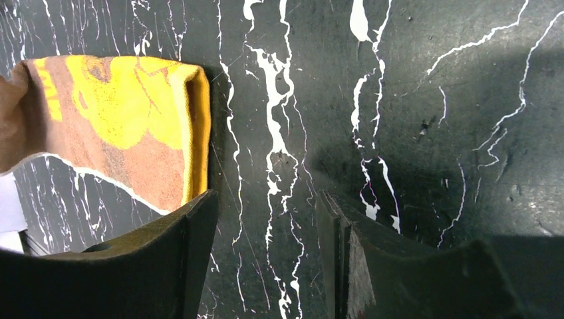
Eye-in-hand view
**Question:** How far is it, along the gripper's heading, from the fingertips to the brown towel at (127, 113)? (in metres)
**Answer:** 0.119

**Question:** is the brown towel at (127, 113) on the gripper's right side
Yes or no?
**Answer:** no

